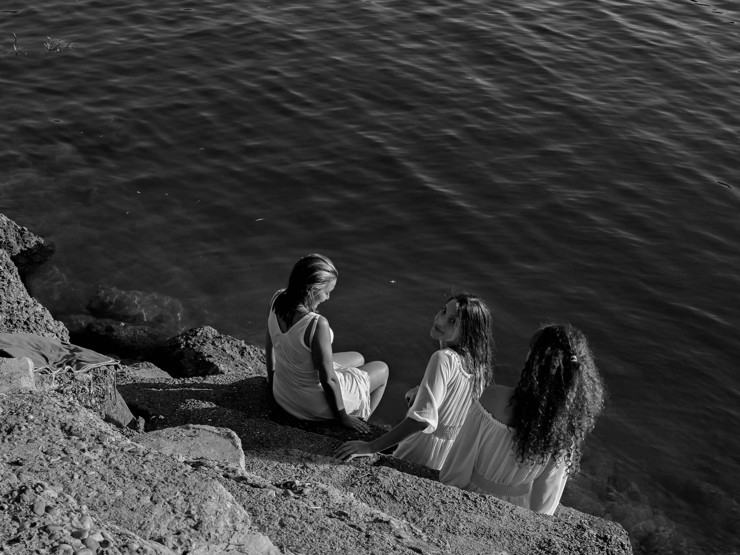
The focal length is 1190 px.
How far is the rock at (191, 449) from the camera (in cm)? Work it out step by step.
Edge pixels: (136, 442), (245, 456)
Real span ≈ 47.0 cm
Span in the image = √((245 - 136)² + (456 - 442)²) = 110 px
Distance from the camera = focal length × real span / span in the image = 1190 × 47.0 / 110 = 508.5 cm
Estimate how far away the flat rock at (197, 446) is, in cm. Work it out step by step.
Edge pixels: (135, 438), (243, 452)
Real span ≈ 46.7 cm
Span in the image = √((243 - 135)² + (452 - 438)²) = 109 px
Distance from the camera = focal length × real span / span in the image = 1190 × 46.7 / 109 = 509.8 cm
